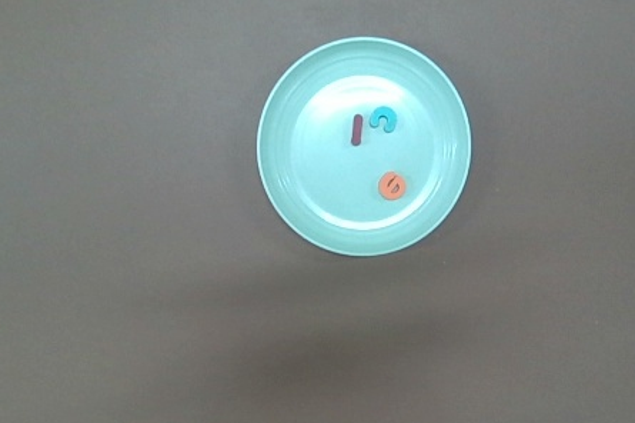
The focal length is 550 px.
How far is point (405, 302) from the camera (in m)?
0.57
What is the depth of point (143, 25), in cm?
49.9
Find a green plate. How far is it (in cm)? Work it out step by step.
Position in the image: (321, 176)
Opposite edges: (363, 37), (363, 255)
Apparent span = 255 - 37 = 218 px
Actual span ~ 19.6 cm
Distance = focal length * actual span / apparent span = 550 * 19.6 / 218 = 49.4 cm
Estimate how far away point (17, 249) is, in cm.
54.4
